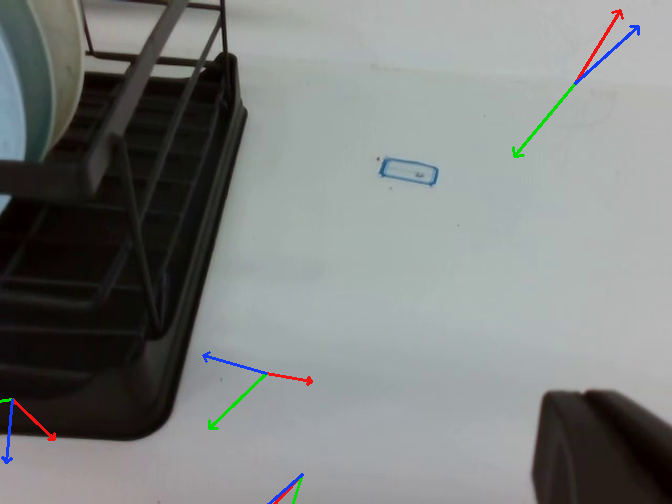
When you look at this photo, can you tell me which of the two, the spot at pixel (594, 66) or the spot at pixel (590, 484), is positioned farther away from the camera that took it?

The spot at pixel (594, 66).

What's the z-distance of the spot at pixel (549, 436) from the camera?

4.3 in.

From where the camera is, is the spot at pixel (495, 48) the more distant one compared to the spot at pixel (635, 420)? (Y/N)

Y.

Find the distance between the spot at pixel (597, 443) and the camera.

3.7 in.

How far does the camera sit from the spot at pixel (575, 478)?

3.6 in.

